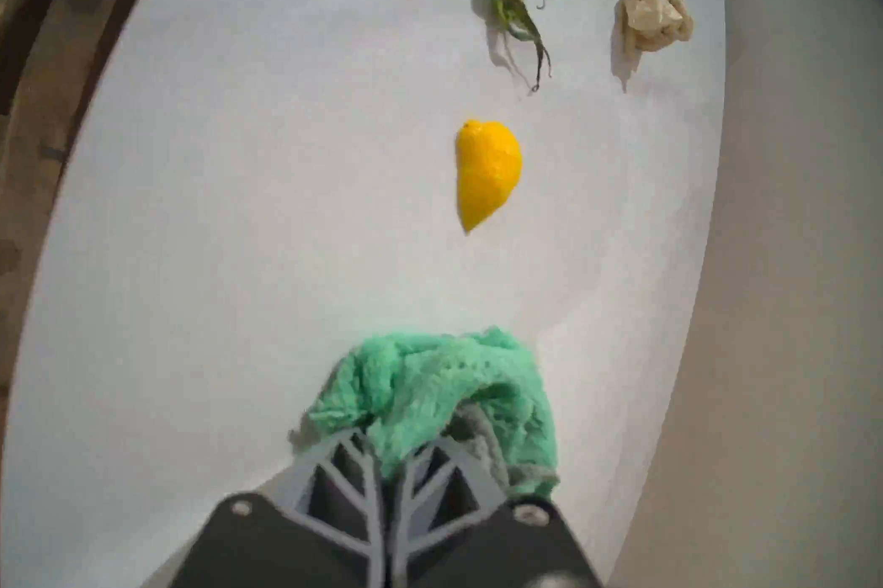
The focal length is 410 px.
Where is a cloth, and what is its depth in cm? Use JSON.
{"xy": [434, 389], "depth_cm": 9.8}
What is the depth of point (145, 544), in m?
0.08
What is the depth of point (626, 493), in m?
0.54
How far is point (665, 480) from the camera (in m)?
0.82
